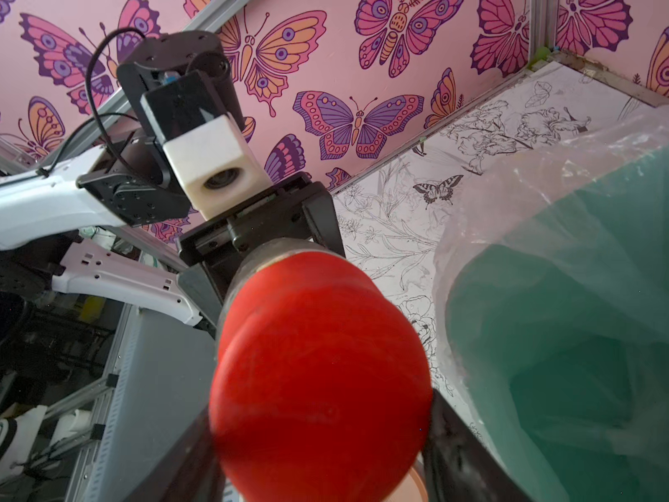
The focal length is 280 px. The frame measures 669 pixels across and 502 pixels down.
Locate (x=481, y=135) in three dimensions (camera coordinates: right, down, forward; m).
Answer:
(0.287, -0.211, 0.560)

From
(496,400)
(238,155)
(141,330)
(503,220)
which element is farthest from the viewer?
(141,330)

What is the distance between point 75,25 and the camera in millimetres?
436

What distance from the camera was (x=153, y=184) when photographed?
229 millimetres

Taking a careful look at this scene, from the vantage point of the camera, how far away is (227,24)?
47.6 centimetres

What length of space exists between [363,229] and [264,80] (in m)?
0.340

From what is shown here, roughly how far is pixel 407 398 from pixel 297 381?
31mm

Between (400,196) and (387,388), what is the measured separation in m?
0.539

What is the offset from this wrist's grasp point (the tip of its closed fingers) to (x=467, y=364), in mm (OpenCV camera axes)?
(76, 9, 63)

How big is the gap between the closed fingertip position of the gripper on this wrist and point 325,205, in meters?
0.121

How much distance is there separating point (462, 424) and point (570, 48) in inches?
30.63

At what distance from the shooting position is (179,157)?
0.114 metres

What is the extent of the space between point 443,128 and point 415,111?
3.04 inches

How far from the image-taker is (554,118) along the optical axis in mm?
504

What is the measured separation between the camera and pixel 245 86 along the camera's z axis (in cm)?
55.0

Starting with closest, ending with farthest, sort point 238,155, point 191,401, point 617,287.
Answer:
point 238,155 < point 617,287 < point 191,401

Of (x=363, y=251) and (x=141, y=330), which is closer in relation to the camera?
(x=363, y=251)

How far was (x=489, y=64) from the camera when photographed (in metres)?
0.628

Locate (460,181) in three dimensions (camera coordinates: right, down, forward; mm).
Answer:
(234, -121, 532)

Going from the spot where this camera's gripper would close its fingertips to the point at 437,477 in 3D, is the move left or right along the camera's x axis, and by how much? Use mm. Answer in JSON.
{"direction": "right", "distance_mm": 32}

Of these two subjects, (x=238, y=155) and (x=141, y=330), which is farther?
(x=141, y=330)

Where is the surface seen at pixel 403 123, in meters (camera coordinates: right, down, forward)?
(0.165, -0.286, 0.679)

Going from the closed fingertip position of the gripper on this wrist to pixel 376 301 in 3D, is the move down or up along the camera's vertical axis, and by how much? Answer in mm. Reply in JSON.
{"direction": "up", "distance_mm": 36}

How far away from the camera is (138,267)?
0.415 metres

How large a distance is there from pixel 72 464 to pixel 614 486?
1.026 m

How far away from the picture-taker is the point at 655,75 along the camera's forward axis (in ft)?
1.492

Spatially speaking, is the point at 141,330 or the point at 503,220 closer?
the point at 503,220
